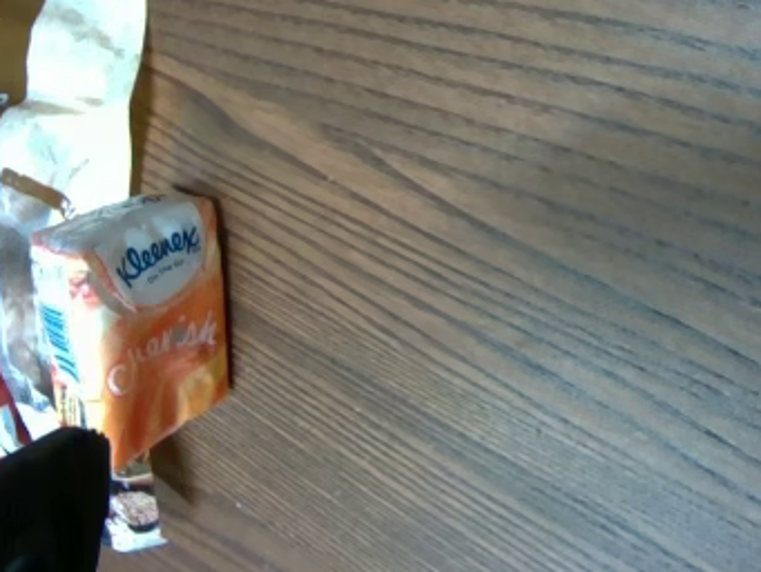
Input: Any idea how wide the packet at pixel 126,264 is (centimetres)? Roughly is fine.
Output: 5
